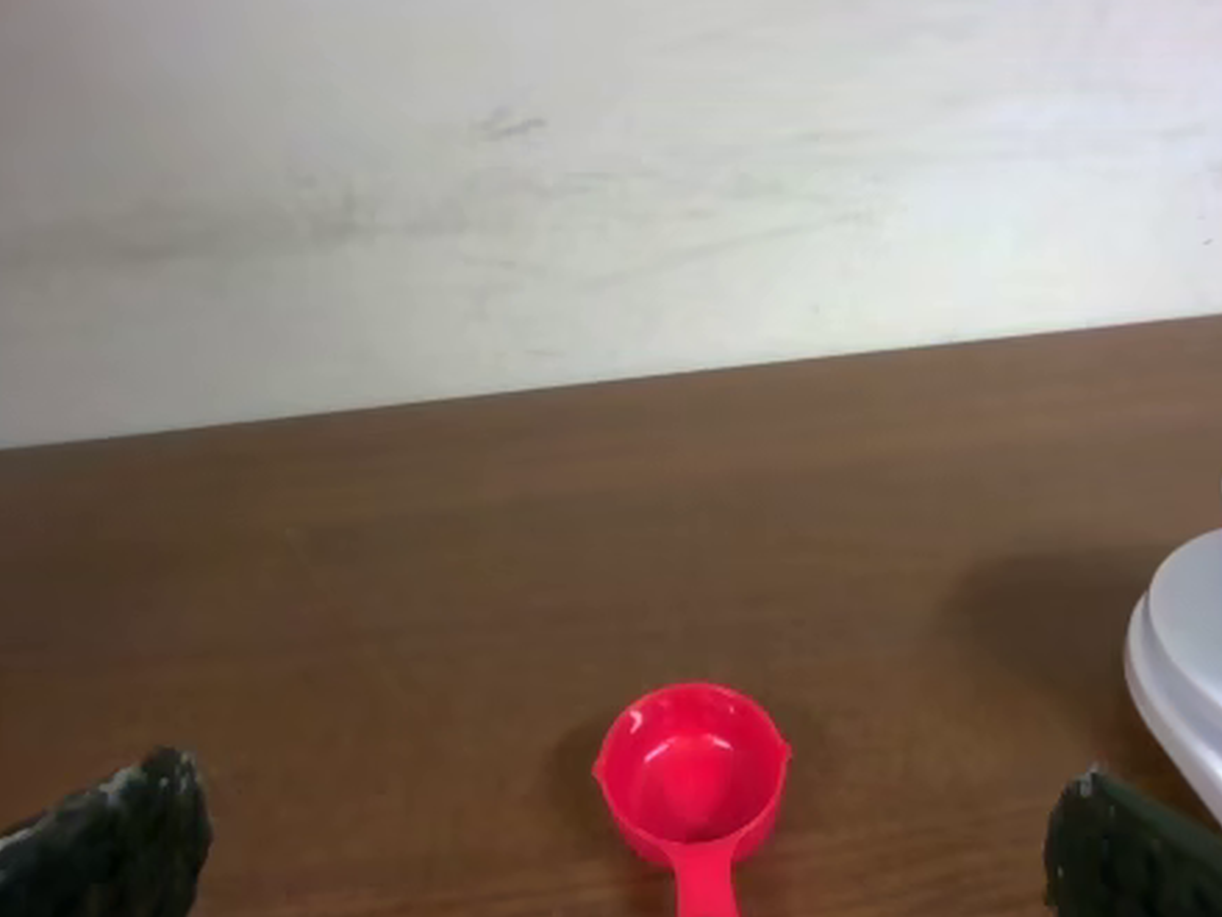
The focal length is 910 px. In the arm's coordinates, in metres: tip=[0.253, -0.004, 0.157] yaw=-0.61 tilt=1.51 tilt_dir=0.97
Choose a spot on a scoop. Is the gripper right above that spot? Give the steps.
Scoop: at (692, 757)
Going straight down, the gripper lands: below the image
Error right in the image ~ 0.000 m
Error up in the image ~ 0.155 m
Image right, in the arm's axes = (cos(yaw), sin(yaw)) = (cos(-0.61), sin(-0.61)) = (0.820, -0.573)
Image up, in the arm's axes = (-sin(yaw), cos(yaw)) = (0.573, 0.820)
Move = error right * image right + error up * image up = 0.000 * (0.820, -0.573) + 0.155 * (0.573, 0.820) = (0.089, 0.127) m
New position = tip + move = (0.253, -0.004) + (0.089, 0.127) = (0.342, 0.123) m
Length of the move = sqrt(0.089**2 + 0.127**2) = 0.155 m
Lined up (within 0.02 m)? 0.155 >= 0.02, so no
